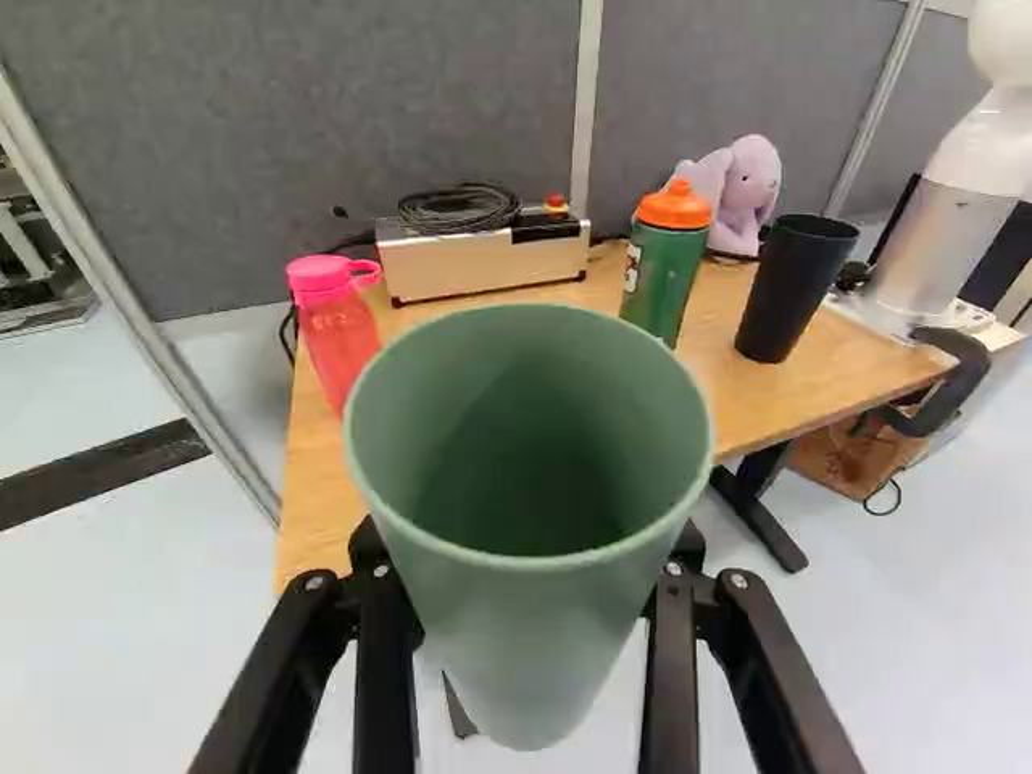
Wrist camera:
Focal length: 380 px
Told to pick the object farther right in the photo, which should the robot choose: the green bottle at pixel (658, 286) or the pink bottle at pixel (336, 342)?
The green bottle

If the plush toy started tipping sideways toward the pink bottle at pixel (336, 342), which side of the plush toy, right or left as the camera sees it, would need a brace?
Left

Is the claim 'the plush toy is nearer the camera than the pink bottle at pixel (336, 342)' true?
No

With columns numbered from the left edge, is the column shift that would bring the black tumbler to the centre negative or positive?
Negative

Moving at the same steady speed straight from the camera, which could the gripper reach first, the plush toy or the pink bottle at pixel (336, 342)?
The pink bottle

